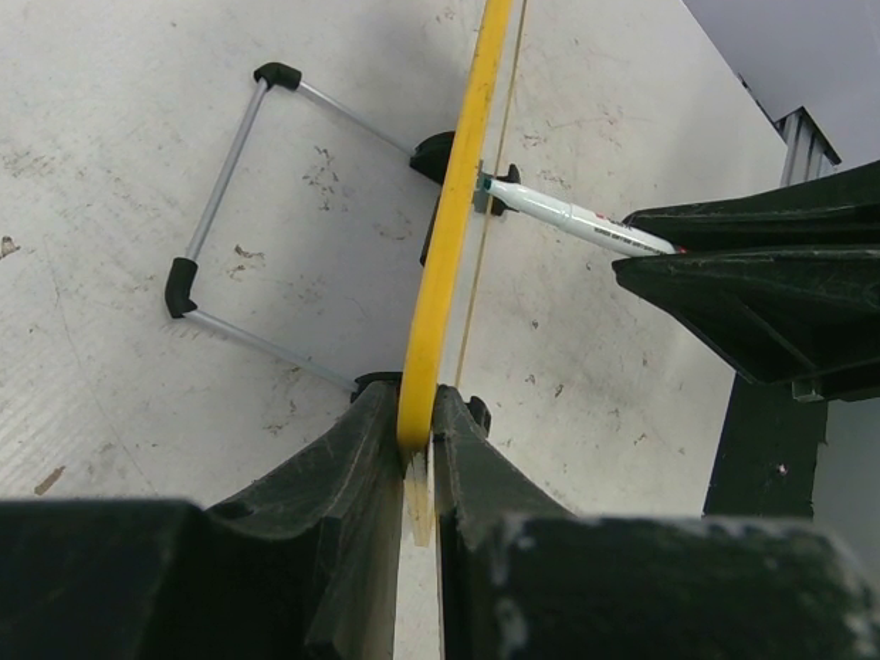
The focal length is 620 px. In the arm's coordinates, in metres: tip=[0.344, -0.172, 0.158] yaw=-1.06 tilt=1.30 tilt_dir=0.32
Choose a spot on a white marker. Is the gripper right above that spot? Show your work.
White marker: at (626, 240)
Where the gripper would land: (230, 463)
Gap right in the image ≈ 0.084 m
Gap up in the image ≈ 0.068 m
Image right, in the arm's axes = (cos(yaw), sin(yaw)) = (cos(-1.06), sin(-1.06)) = (0.489, -0.872)
Image up, in the arm's axes = (-sin(yaw), cos(yaw)) = (0.872, 0.489)
Move = gap right × image right + gap up × image up = 0.084 × (0.489, -0.872) + 0.068 × (0.872, 0.489) = (0.100, -0.040) m
New position = tip + move = (0.344, -0.172) + (0.100, -0.040) = (0.444, -0.212) m
Distance to move = √(0.100² + (-0.040)²) = 0.108 m
Lined up (within 0.02 m)? 0.108 ≥ 0.02, so no
